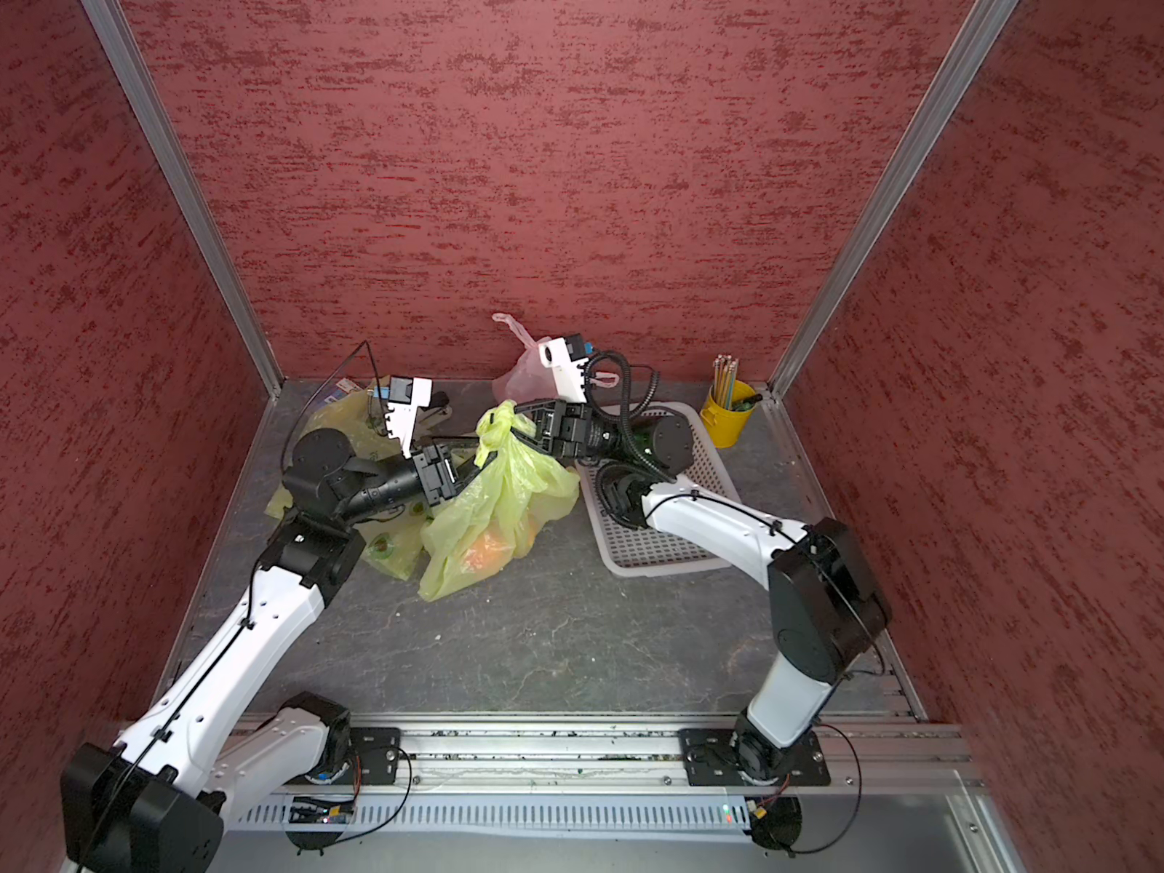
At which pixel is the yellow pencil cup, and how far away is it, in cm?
(728, 428), 107.1 cm
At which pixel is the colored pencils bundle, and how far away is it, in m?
(725, 367), 1.024 m
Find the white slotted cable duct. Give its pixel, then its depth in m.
(269, 812), 0.716 m
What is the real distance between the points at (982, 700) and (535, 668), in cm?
63.1
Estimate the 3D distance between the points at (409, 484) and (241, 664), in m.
0.227
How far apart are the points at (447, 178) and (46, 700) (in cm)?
92.3
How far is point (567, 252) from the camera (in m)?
0.992
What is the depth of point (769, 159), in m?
0.874
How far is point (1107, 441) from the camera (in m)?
0.590
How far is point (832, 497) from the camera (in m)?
1.088
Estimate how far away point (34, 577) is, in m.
0.629
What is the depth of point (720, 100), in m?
0.801
